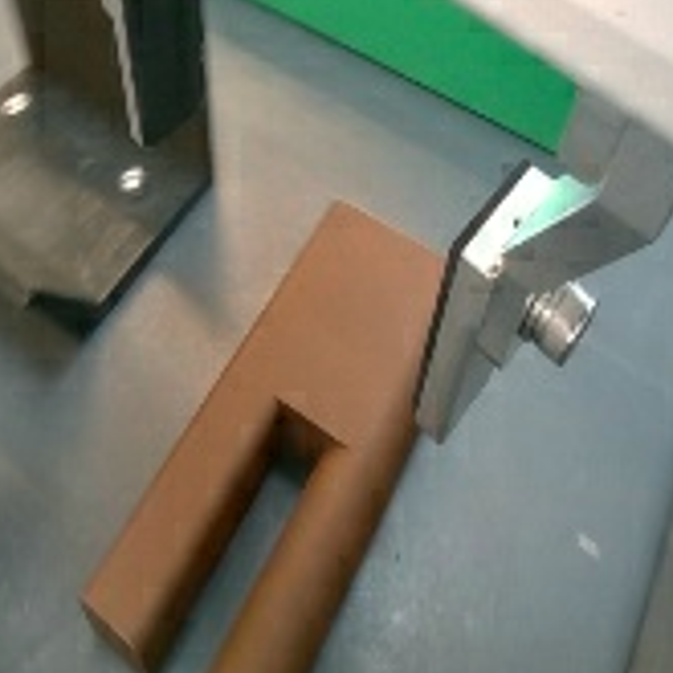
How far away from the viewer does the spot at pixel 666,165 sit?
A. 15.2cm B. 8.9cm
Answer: B. 8.9cm
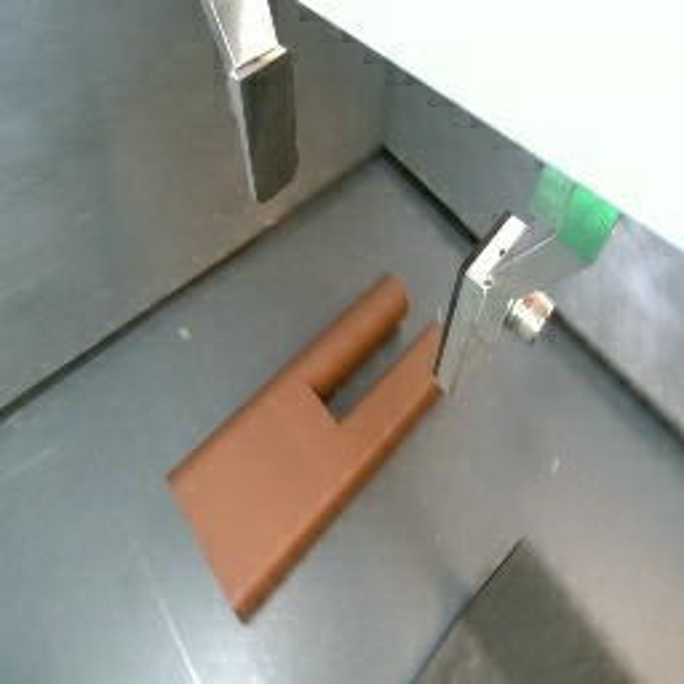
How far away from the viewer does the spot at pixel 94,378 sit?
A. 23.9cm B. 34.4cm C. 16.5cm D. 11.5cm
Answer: A. 23.9cm
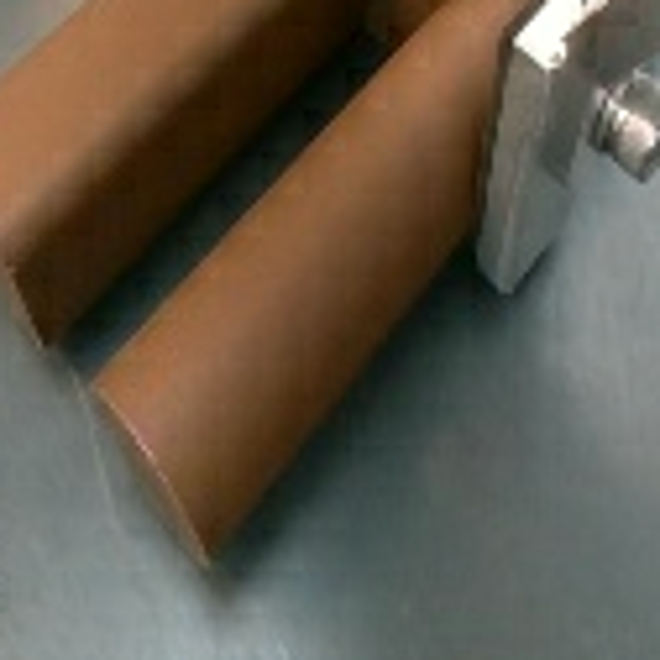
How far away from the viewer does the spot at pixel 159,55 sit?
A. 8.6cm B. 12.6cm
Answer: B. 12.6cm
